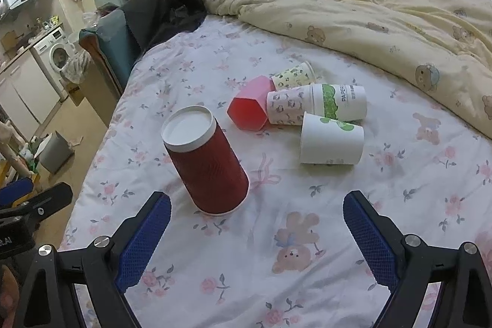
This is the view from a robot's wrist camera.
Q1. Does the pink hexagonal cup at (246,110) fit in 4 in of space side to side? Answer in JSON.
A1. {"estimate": true}

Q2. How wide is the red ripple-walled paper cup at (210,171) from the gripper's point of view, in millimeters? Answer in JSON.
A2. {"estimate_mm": 65}

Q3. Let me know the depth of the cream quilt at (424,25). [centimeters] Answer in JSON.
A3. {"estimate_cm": 42.9}

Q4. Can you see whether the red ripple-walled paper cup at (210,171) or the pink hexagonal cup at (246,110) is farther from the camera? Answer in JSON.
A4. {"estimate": "pink hexagonal cup"}

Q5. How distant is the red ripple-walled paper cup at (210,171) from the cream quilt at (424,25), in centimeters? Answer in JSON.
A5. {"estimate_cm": 60.5}

